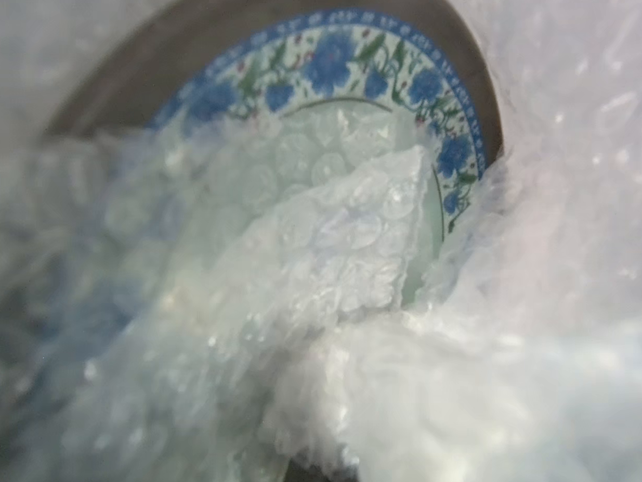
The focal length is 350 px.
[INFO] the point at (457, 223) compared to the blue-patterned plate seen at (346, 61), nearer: the blue-patterned plate seen at (346, 61)
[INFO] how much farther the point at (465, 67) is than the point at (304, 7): 25 mm
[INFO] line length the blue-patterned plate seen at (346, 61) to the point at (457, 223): 59 mm
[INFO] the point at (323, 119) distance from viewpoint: 79 mm
